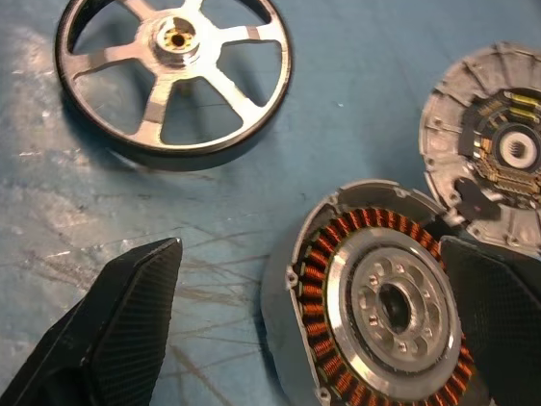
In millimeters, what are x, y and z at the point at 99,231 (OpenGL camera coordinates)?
(-60, -10, -131)

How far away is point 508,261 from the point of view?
0.075 m

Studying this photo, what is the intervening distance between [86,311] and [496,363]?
8.0cm

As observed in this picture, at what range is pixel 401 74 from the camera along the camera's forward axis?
241 mm

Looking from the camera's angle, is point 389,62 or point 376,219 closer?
point 376,219

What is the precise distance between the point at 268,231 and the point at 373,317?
54 mm

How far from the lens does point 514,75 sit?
0.558 ft

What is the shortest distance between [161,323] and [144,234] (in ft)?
0.188

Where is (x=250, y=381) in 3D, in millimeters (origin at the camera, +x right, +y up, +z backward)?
(-7, -64, -133)

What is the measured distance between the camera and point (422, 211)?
0.162 m

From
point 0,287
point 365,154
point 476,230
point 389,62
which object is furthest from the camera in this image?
point 389,62

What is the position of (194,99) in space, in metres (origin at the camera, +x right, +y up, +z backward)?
(-0.033, 0.045, -0.167)

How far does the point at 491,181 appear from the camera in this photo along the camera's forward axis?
167 millimetres

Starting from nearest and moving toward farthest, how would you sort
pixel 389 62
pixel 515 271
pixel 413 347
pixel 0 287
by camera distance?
pixel 515 271 < pixel 0 287 < pixel 413 347 < pixel 389 62

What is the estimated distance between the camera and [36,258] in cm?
12.1

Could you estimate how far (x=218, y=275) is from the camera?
143 millimetres

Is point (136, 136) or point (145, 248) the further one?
point (136, 136)

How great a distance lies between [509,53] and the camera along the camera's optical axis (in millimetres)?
169

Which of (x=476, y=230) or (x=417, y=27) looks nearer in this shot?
(x=476, y=230)

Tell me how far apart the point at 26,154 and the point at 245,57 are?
0.108 metres

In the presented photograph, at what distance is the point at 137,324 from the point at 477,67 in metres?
0.175

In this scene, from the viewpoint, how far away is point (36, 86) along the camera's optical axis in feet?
0.462

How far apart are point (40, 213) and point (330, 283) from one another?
0.102 m
